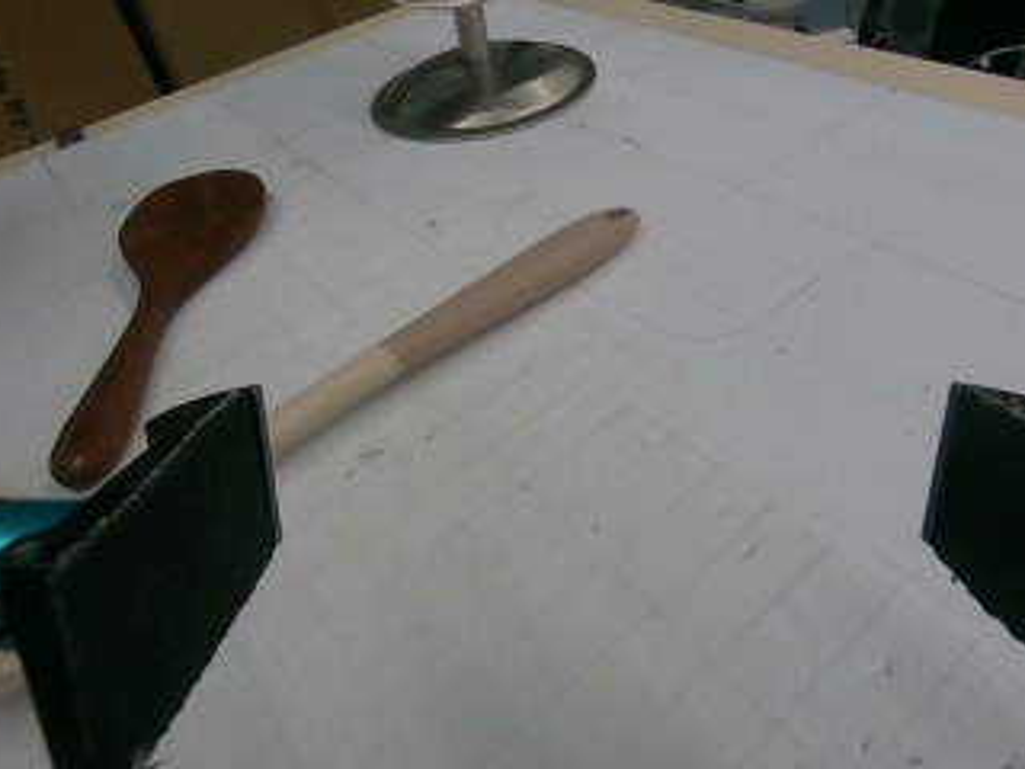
What's the ladle handle at 97,427's width (centimetres)?
Answer:
around 2.2 cm
Who is nearer to the camera, the beige handle at 587,241 or the spoon at 187,229?
Answer:
the beige handle
Can you tell how far the ladle handle at 97,427 is from the camera (centimetres)?
Answer:
around 25.2 cm
